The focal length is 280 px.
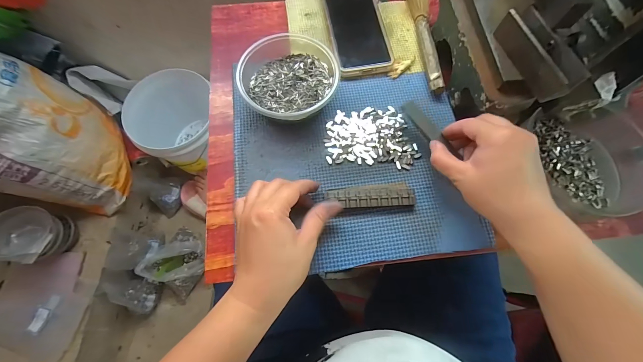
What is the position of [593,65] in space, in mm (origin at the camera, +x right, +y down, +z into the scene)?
(299, -127, 306)

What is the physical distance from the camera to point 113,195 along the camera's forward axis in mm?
783

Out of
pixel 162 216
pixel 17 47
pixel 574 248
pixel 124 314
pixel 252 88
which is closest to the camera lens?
pixel 574 248

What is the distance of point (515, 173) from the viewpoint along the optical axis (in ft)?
0.768

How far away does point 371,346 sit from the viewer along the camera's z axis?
0.310m

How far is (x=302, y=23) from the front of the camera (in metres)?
0.401

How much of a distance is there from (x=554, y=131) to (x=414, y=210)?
21.4cm

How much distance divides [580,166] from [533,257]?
0.592 feet

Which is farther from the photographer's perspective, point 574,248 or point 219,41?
point 219,41

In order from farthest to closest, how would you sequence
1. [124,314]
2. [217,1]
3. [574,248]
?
[124,314], [217,1], [574,248]

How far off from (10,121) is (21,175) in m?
0.120

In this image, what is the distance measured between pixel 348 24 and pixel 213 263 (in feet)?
1.163

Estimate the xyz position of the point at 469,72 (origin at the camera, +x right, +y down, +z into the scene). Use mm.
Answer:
(163, -119, 306)

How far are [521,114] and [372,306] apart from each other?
36.9 centimetres

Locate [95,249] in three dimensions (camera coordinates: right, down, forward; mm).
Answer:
(-646, 196, 793)

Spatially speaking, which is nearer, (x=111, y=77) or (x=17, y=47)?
(x=17, y=47)

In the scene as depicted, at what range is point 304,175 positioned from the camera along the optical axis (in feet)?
1.049

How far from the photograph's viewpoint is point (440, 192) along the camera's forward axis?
31.5 cm

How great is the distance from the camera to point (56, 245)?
0.730 meters

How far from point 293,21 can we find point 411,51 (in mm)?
175

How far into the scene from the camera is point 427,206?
30.9 cm

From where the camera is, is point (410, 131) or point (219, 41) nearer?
point (410, 131)

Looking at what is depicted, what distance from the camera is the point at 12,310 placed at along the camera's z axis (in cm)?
72.9
